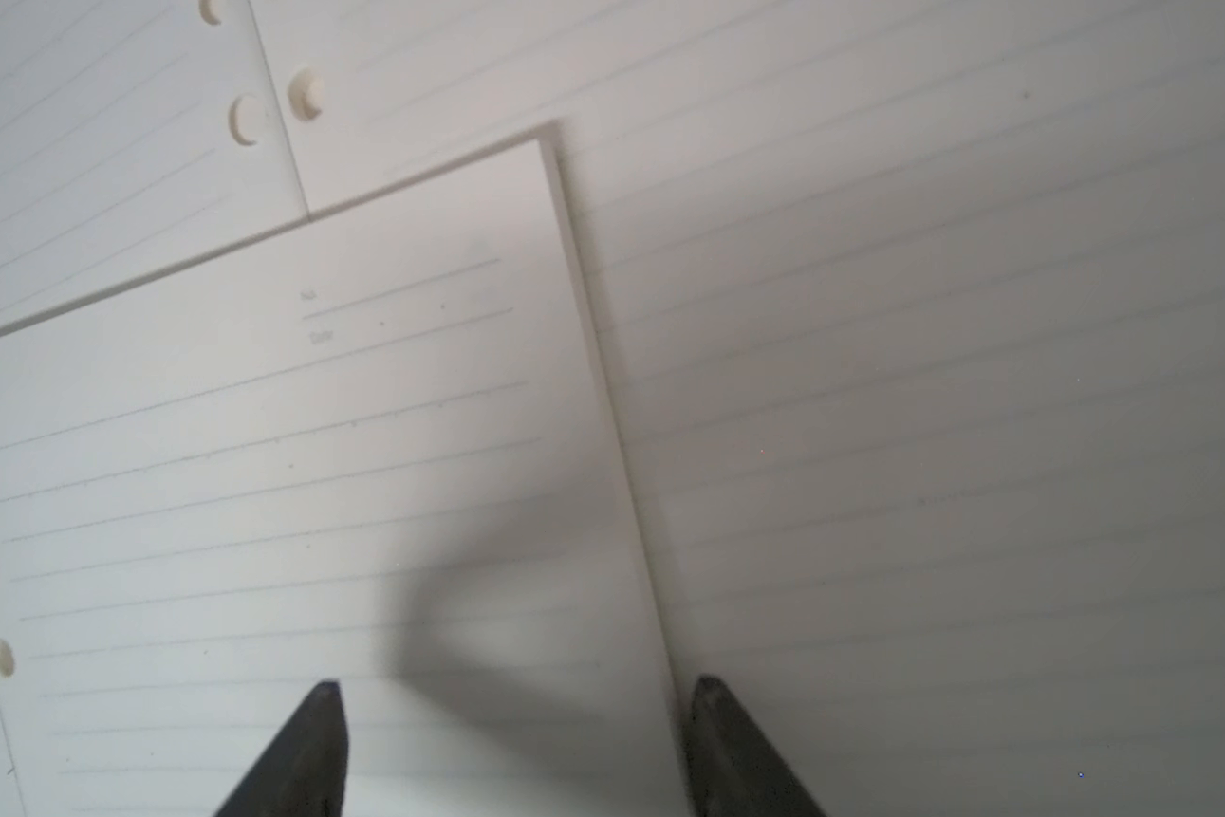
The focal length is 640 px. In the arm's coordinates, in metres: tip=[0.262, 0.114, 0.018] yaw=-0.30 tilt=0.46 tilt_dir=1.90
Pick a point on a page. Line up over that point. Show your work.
Page: pixel (282, 489)
Spot straight below the gripper: (549, 700)
Error right in the picture ≈ -0.049 m
Error up in the picture ≈ 0.028 m
Picture right, in the arm's axes = (cos(yaw), sin(yaw)) = (cos(-0.30), sin(-0.30)) = (0.955, -0.296)
Picture up, in the arm's axes = (-sin(yaw), cos(yaw)) = (0.296, 0.955)
Move = error right × picture right + error up × picture up = -0.049 × (0.955, -0.296) + 0.028 × (0.296, 0.955) = (-0.039, 0.041) m
Target = tip + move = (0.262, 0.114) + (-0.039, 0.041) = (0.223, 0.155) m
Length of the move = √((-0.039)² + 0.041²) = 0.057 m
Lined up before the move (within 0.02 m)? 0.057 ≥ 0.02, so no
